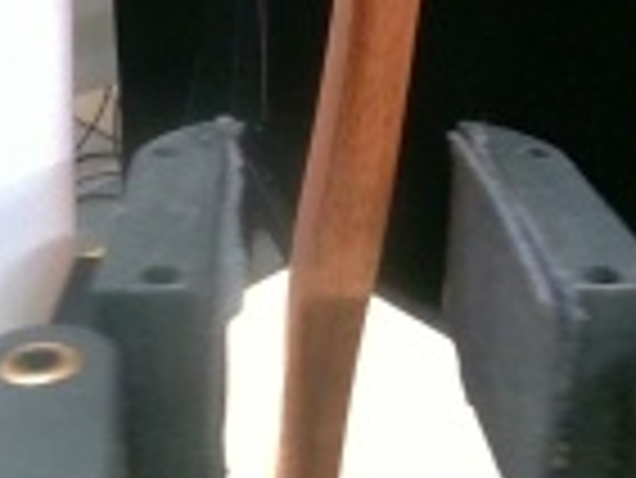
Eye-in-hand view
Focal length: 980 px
| pixel [606, 155] distance from viewpoint | 4.3 feet |
| pixel [507, 20] distance to camera | 4.3 feet |
| camera-to-pixel [51, 394] distance | 0.2 feet |
| pixel [277, 142]/pixel [588, 56] farther from lens | pixel [277, 142] |
| pixel [525, 105] depth (from camera) | 4.5 feet |
| pixel [182, 92] camera distance | 5.0 feet |
| real distance pixel [525, 105] to pixel [277, 142] | 1.4 feet |
